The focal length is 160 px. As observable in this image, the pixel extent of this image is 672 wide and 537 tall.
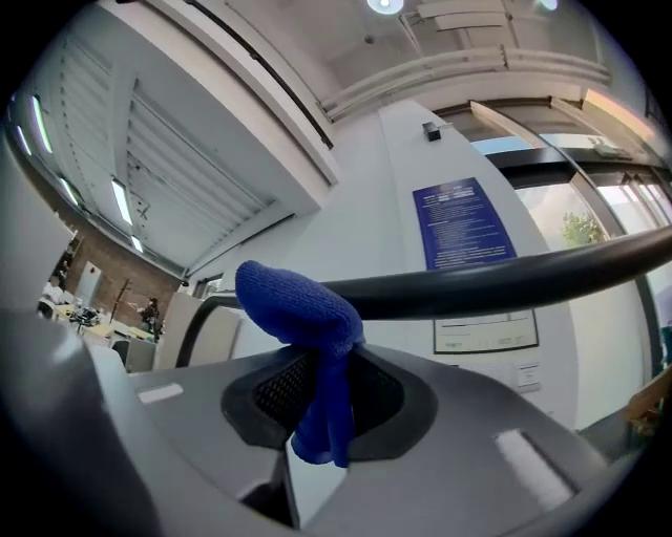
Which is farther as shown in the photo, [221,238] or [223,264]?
[223,264]

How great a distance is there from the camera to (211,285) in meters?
3.289

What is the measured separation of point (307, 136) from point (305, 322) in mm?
1201

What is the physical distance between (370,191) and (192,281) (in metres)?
5.768

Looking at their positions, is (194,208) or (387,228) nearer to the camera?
(387,228)

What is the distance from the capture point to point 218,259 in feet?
7.827

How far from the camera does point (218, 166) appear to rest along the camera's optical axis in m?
1.060

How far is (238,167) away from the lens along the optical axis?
1.084m

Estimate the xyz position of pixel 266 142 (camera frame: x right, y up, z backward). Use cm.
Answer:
(-39.2, 70.0, -71.3)

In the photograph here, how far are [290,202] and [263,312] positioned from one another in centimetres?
111.5

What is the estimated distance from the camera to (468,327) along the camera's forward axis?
32.8 centimetres

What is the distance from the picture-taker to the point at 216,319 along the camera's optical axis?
0.821 meters

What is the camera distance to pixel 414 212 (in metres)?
0.601

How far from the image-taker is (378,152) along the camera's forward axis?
3.402 feet

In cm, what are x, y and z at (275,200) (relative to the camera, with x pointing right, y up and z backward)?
(-57.8, 63.2, -140.4)

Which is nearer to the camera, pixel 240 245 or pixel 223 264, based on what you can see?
pixel 240 245

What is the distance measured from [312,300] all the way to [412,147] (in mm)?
1204
